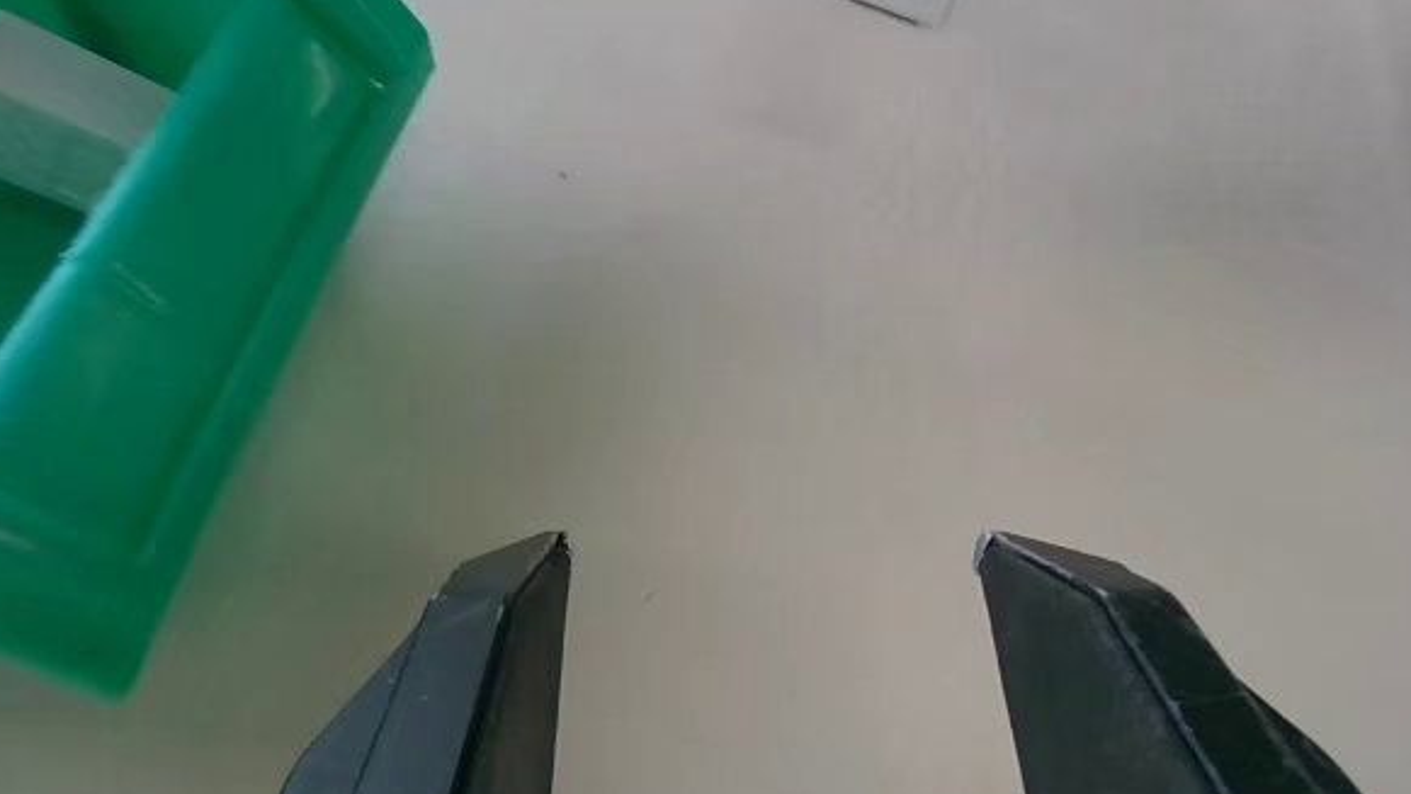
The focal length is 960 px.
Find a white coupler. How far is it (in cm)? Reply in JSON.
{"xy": [49, 110], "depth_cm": 14.2}
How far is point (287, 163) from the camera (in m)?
0.141
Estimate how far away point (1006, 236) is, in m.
0.202
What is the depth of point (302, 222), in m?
0.143
